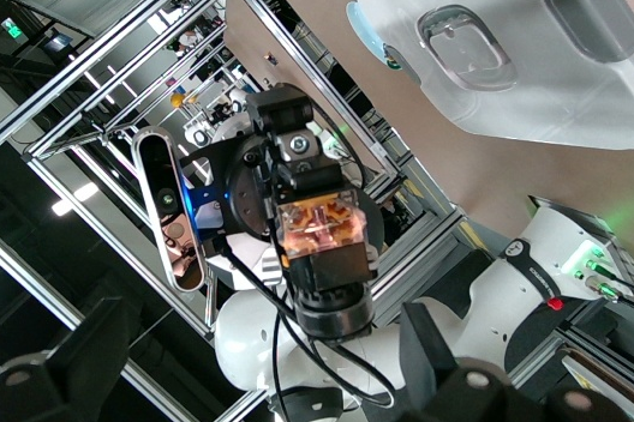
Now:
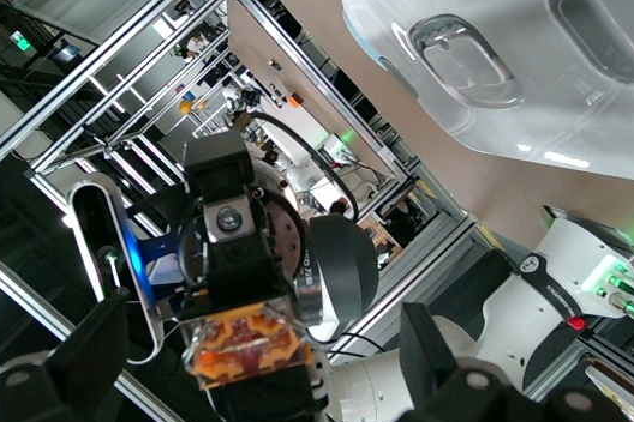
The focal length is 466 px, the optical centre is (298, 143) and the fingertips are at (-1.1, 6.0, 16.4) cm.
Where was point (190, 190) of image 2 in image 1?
[263, 125]
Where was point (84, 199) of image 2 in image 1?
[148, 147]
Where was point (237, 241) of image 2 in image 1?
[306, 159]
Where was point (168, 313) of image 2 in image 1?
[211, 252]
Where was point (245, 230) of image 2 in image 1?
[312, 152]
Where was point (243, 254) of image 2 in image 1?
[311, 167]
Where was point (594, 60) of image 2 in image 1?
[578, 43]
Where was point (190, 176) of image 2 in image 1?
[263, 115]
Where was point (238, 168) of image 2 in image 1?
[302, 110]
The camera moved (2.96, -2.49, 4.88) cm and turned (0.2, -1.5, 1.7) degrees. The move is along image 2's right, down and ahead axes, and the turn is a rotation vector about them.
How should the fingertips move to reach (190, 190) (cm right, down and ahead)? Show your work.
In image 1: (263, 125)
Lens distortion: small
Without the rotation = (263, 125) rotated by (-0.2, 1.5, -1.7) degrees = (275, 128)
Parallax in x = 275 - 190 = 85 px
Pixels from centre = 275 - 298 = -23 px
Depth = (focal length × move right - pixels from centre × move ahead) / parallax = (466 × 2.96 - (-23) × 4.88) / 85 = (1379.36 - (-112.24)) / 85 = 1491.6 / 85 = 17.5 cm
Right of the camera = (x - centre x) × depth / focal length = (190 - 298) × 17.5 / 466 = -4.1 cm
Down from the camera = (y - centre y) × depth / focal length = (190 - 143) × 17.5 / 466 = 1.8 cm
Offset = (right, down, depth) - fingertips = (-4.1, 1.8, 17.5) - (-1.1, 6.0, 16.4) = (-3.0, -4.2, 1.1) cm
Is that point where the fingertips would close? no
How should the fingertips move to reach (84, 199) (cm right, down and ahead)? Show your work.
In image 1: (148, 147)
Lens distortion: small
Without the rotation = (148, 147) rotated by (-0.2, 1.5, -1.7) degrees = (162, 153)
Parallax in x = 162 - 84 = 78 px
Pixels from centre = 162 - 298 = -136 px
Depth = (focal length × move right - pixels from centre × move ahead) / parallax = (466 × 2.96 - (-136) × 4.88) / 78 = (1379.36 - (-663.68)) / 78 = 2043.04 / 78 = 26.2 cm
Right of the camera = (x - centre x) × depth / focal length = (84 - 298) × 26.2 / 466 = -12.0 cm
Down from the camera = (y - centre y) × depth / focal length = (199 - 143) × 26.2 / 466 = 3.1 cm
Offset = (right, down, depth) - fingertips = (-12.0, 3.1, 26.2) - (-1.1, 6.0, 16.4) = (-10.9, -2.9, 9.8) cm
Is that point where the fingertips would close? no
